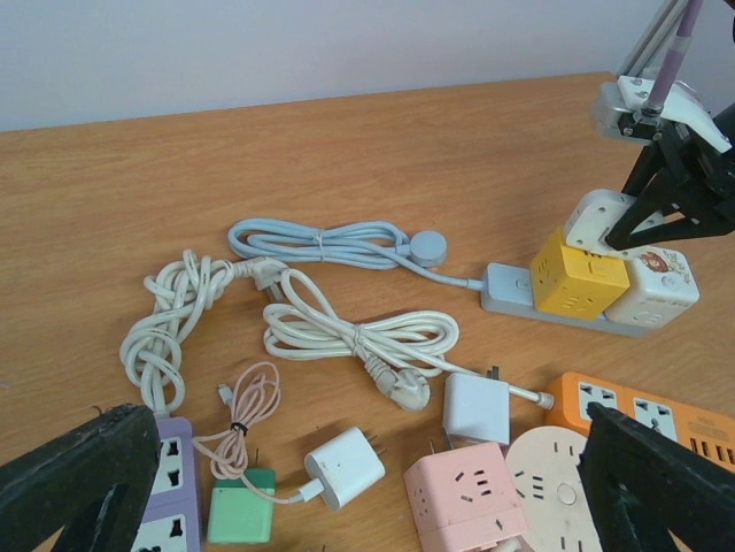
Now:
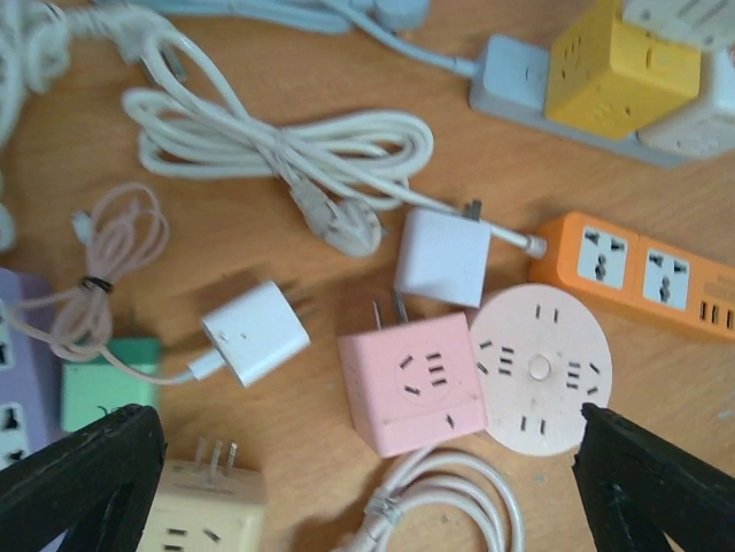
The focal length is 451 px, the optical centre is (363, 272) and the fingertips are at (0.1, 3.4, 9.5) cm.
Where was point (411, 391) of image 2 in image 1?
[465, 499]
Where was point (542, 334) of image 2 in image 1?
[563, 465]
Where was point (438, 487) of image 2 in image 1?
out of view
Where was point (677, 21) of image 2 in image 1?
[600, 243]
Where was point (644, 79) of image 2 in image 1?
[592, 280]
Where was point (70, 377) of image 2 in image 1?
[217, 497]
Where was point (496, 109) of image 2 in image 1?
[501, 308]
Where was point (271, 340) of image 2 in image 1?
[357, 470]
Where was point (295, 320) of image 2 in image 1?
[374, 455]
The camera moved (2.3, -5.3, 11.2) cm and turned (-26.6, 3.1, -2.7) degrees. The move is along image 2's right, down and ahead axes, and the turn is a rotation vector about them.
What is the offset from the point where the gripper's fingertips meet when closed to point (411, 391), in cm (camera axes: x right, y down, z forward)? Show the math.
Same point in image 1: (465, 499)
Lens distortion: small
Corrected for the turn = (465, 499) rotated by (26.6, -3.1, 2.7) degrees = (425, 275)
Parallax in y = 275 - 391 = -116 px
Pixels from centre = 275 - 272 = 3 px
Depth = (focal length × move down - pixels from centre × move ahead) / parallax = (451 × (-5.3) - 3 × 11.2) / (-116) = (-2390.3 - 33.6) / (-116) = -2423.9 / (-116) = 20.9 cm
Right of the camera = (x - centre x) × depth / focal length = (411 - 363) × 20.9 / 451 = 2.2 cm
Down from the camera = (y - centre y) × depth / focal length = (391 - 272) × 20.9 / 451 = 5.5 cm
From the fingertips = (right, down, depth) - fingertips = (2.2, 5.5, 20.9) - (0.1, 3.4, 9.5) = (2.1, 2.1, 11.4) cm
Between the fingers? no
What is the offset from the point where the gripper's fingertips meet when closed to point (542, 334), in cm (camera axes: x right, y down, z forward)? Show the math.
Same point in image 1: (563, 465)
Lens distortion: small
Corrected for the turn = (563, 465) rotated by (26.6, -3.1, 2.7) degrees = (516, 251)
Parallax in y = 251 - 334 = -83 px
Pixels from centre = 251 - 272 = -21 px
Depth = (focal length × move down - pixels from centre × move ahead) / parallax = (451 × (-5.3) - (-21) × 11.2) / (-83) = (-2390.3 - (-235.2)) / (-83) = -2155.1 / (-83) = 26.0 cm
Right of the camera = (x - centre x) × depth / focal length = (542 - 363) × 26.0 / 451 = 10.3 cm
Down from the camera = (y - centre y) × depth / focal length = (334 - 272) × 26.0 / 451 = 3.6 cm
From the fingertips = (right, down, depth) - fingertips = (10.3, 3.6, 26.0) - (0.1, 3.4, 9.5) = (10.2, 0.2, 16.5) cm
Between the fingers? no
